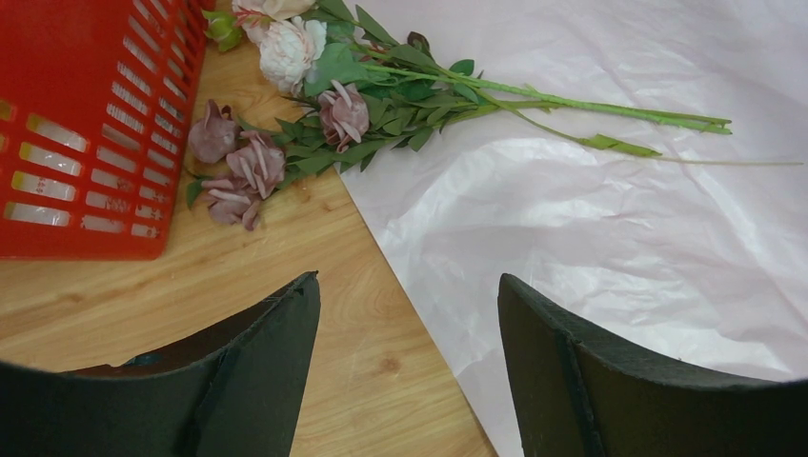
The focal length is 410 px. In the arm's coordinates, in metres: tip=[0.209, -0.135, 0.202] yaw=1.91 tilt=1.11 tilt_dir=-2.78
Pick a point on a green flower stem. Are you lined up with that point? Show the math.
Green flower stem: pixel (705, 124)
Going straight down, the gripper lands at: (416, 303)
Gap right in the picture ~ 0.253 m
Gap up in the picture ~ 0.158 m
Picture right, in the arm's axes = (cos(yaw), sin(yaw)) = (cos(1.91), sin(1.91)) = (-0.333, 0.943)
Picture up, in the arm's axes = (-sin(yaw), cos(yaw)) = (-0.943, -0.333)
Move = gap right * picture right + gap up * picture up = 0.253 * (-0.333, 0.943) + 0.158 * (-0.943, -0.333) = (-0.233, 0.186) m
Goal = tip + move = (0.209, -0.135) + (-0.233, 0.186) = (-0.024, 0.051) m
Distance to move = sqrt((-0.233)**2 + 0.186**2) = 0.298 m
Lined up (within 0.02 m)? 0.298 >= 0.02, so no
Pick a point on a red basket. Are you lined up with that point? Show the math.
Red basket: pixel (102, 56)
Going straight down, the gripper lands at: (416, 303)
Gap right in the picture ~ -0.188 m
Gap up in the picture ~ 0.138 m
Picture right, in the arm's axes = (cos(yaw), sin(yaw)) = (cos(1.91), sin(1.91)) = (-0.333, 0.943)
Picture up, in the arm's axes = (-sin(yaw), cos(yaw)) = (-0.943, -0.333)
Move = gap right * picture right + gap up * picture up = -0.188 * (-0.333, 0.943) + 0.138 * (-0.943, -0.333) = (-0.068, -0.223) m
Goal = tip + move = (0.209, -0.135) + (-0.068, -0.223) = (0.141, -0.358) m
Distance to move = sqrt((-0.068)**2 + (-0.223)**2) = 0.233 m
Lined up (within 0.02 m)? 0.233 >= 0.02, so no
